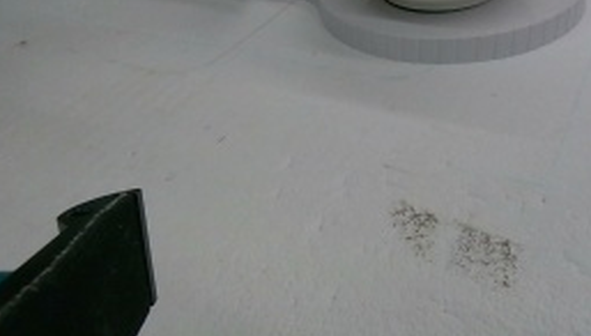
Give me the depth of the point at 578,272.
161 mm

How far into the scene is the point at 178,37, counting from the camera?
347 mm

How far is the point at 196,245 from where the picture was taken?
200 mm

